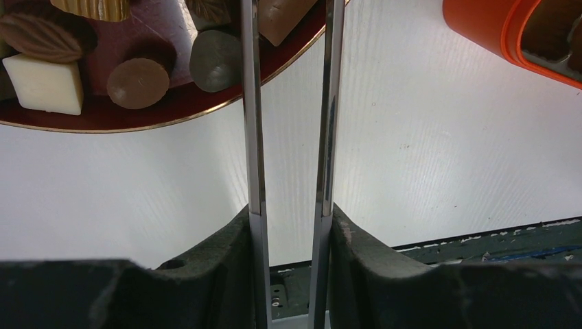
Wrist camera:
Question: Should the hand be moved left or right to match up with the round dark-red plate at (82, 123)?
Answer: left

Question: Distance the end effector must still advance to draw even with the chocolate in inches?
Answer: about 2.0 in

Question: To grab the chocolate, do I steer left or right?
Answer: left

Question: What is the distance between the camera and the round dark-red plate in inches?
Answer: about 6.3 in

